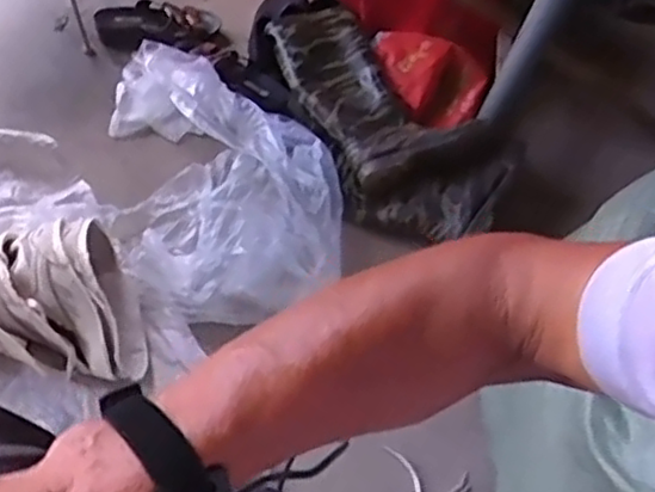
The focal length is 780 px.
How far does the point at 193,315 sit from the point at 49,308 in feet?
0.708

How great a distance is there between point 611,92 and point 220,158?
73.5 cm

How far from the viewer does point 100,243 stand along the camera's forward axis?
1.028 metres

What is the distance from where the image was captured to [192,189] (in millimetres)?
1198

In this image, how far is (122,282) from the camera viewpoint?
1060mm

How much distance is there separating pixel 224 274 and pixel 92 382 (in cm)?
23.2

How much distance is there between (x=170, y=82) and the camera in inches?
49.02

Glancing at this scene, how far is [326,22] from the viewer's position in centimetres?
143.8

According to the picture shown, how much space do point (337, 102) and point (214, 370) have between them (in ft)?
3.378

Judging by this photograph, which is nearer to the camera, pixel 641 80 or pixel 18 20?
pixel 18 20

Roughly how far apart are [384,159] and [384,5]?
1.146 feet

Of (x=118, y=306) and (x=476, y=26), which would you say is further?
(x=476, y=26)

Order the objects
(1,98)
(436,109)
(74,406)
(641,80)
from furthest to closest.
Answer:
(641,80) → (436,109) → (1,98) → (74,406)

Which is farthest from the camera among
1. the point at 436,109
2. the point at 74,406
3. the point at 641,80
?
the point at 641,80

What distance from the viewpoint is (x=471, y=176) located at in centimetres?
134.1

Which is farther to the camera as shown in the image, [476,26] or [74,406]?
[476,26]

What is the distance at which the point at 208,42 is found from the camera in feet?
4.663

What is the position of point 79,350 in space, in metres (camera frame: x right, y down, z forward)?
(-0.311, 0.130, 0.955)

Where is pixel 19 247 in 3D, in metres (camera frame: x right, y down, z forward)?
(-0.383, 0.003, 0.931)

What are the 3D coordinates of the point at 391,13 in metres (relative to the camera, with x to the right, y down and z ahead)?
(0.116, -0.431, 1.442)

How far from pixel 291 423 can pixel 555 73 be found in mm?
1224

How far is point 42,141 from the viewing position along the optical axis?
3.792ft

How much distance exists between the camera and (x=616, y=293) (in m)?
0.326
